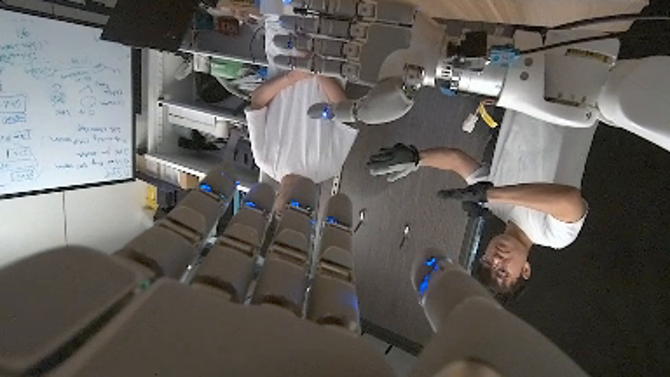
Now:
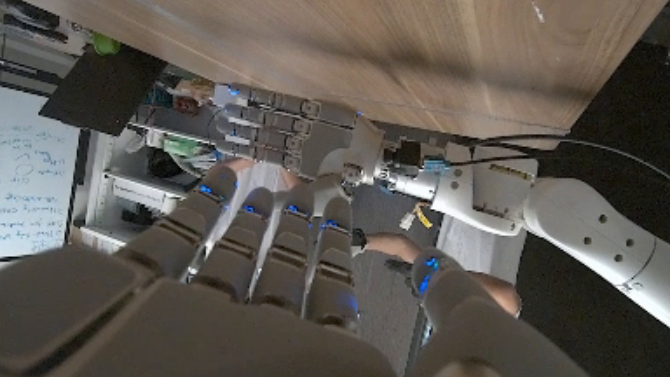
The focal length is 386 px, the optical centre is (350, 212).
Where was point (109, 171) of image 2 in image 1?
[162, 100]
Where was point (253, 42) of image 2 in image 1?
out of view
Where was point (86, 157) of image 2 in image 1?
[140, 87]
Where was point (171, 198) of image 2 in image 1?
[222, 121]
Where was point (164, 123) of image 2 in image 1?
[208, 45]
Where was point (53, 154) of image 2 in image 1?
[111, 85]
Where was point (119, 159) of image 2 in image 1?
[170, 87]
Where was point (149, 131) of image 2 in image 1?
[194, 56]
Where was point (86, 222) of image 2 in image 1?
[148, 149]
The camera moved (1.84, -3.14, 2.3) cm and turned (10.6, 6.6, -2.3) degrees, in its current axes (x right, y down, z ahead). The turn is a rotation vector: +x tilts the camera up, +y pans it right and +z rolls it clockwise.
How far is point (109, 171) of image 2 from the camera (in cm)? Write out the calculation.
Match in image 1: (162, 100)
Lens distortion: small, but non-square pixels can throw off triangulation
Estimated depth ≈ 220.9 cm
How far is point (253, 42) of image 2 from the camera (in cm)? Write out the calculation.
Match in image 1: out of view, so can't triangulate
Estimated depth ≈ 48.2 cm
